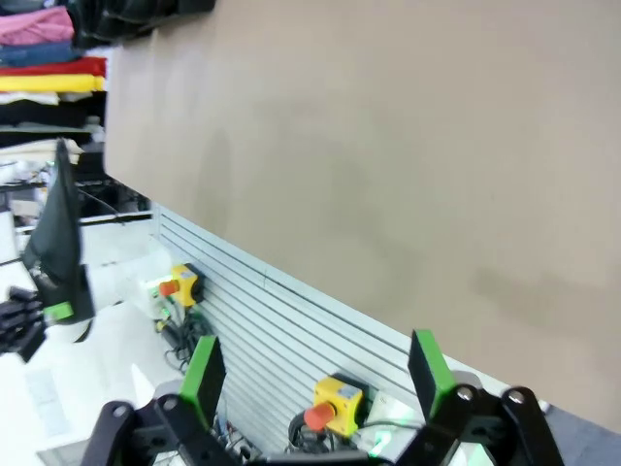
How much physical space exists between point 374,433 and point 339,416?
0.076 meters

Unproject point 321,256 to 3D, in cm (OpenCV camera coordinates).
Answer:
(1.3, 1.9, 39.1)

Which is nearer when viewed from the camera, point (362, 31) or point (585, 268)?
point (585, 268)

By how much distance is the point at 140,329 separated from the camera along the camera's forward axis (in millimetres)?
1188

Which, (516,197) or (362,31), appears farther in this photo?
(362,31)

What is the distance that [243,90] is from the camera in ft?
1.440

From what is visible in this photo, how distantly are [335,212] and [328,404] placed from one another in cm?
32.8

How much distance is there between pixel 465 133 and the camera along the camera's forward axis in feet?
0.868

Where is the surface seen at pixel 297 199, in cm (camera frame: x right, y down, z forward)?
(-1.4, -4.6, 40.2)

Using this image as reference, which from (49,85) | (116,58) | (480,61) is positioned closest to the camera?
(480,61)

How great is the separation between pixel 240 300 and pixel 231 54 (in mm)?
502

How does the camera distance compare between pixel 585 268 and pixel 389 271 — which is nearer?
pixel 585 268

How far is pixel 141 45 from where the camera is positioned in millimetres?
653

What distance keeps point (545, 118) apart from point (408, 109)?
0.124 metres

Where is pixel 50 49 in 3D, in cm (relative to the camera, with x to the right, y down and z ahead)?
(-135.5, -99.9, 128.0)

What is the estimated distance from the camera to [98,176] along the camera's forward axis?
258.4 cm

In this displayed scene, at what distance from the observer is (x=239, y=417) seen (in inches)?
33.54

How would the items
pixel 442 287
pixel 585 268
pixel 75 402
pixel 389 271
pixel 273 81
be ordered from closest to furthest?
pixel 585 268 < pixel 442 287 < pixel 389 271 < pixel 273 81 < pixel 75 402

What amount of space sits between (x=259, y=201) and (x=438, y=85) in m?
0.261

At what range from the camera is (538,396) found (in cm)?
24.3

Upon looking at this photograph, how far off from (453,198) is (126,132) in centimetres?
75.9

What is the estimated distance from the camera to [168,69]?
1.879ft

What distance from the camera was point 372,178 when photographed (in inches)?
13.07
